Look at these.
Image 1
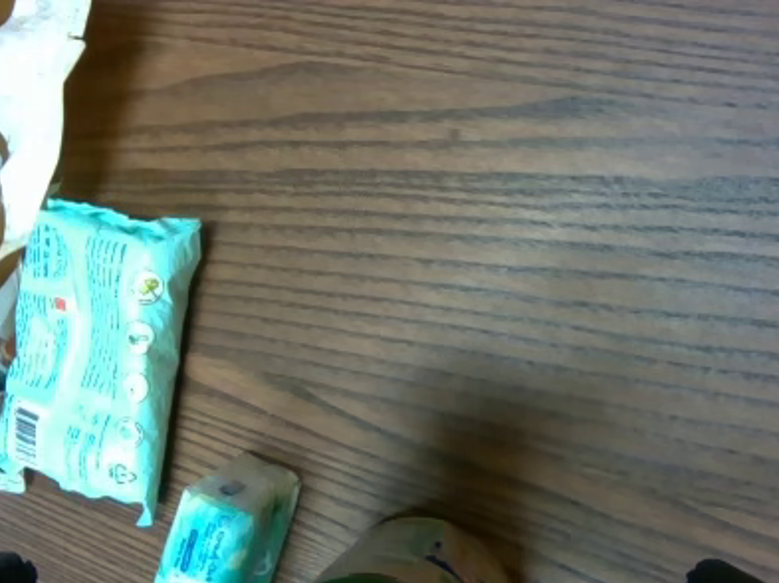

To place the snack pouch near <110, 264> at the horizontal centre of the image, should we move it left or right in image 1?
Right.

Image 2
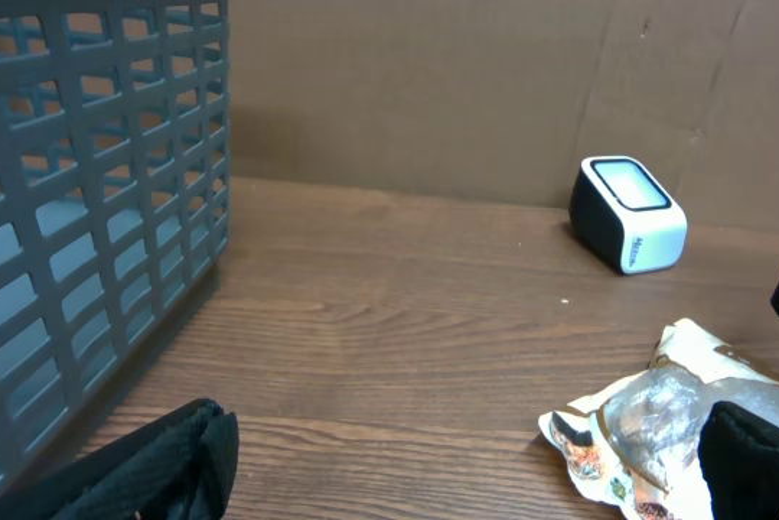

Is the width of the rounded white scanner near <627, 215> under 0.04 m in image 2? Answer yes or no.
No.

